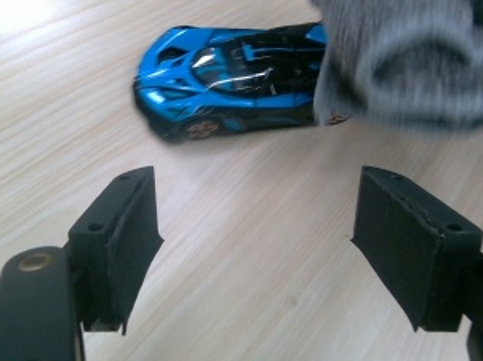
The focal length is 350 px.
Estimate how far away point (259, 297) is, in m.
0.171
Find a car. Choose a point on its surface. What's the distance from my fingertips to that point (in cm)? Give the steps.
Where the fingertips would meet: pixel (252, 192), depth ≈ 11.4 cm
Car: pixel (226, 82), depth ≈ 19.5 cm
Ahead = object depth - fingertip depth = 19.5 - 11.4 = 8.1 cm
Right of the fingertips ≈ -0.8 cm
Down from the fingertips ≈ -5.7 cm
Distance = √(ahead² + right² + down²) = √(8.1² + (-0.8)² + (-5.7)²) = 9.9 cm
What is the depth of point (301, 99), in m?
0.200
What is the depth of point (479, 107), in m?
0.116
